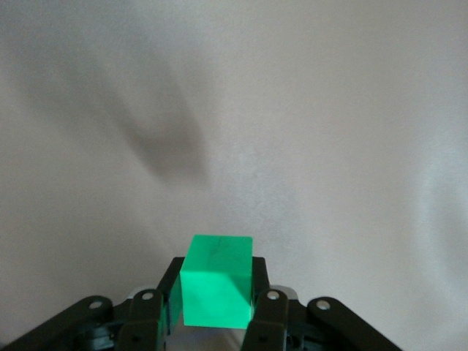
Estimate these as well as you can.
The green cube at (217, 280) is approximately 1.3 inches in width.
